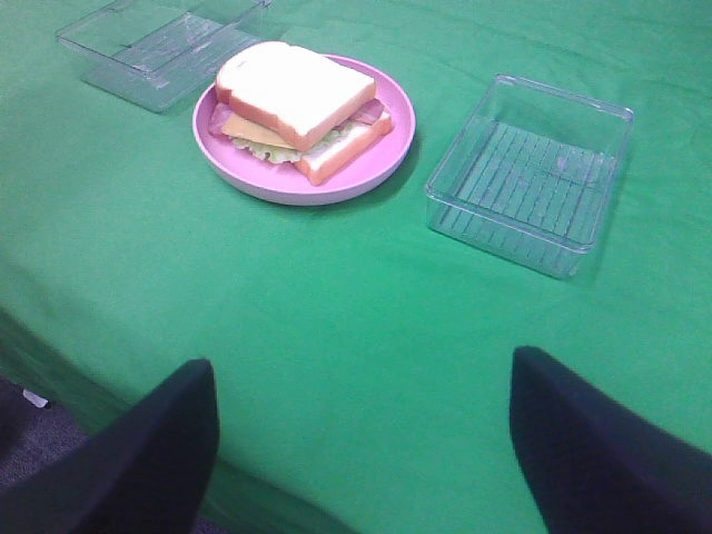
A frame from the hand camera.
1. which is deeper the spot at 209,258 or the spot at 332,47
The spot at 332,47.
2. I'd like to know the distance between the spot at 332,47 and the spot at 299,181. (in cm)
23.0 centimeters.
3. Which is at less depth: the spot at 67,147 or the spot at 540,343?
The spot at 540,343.
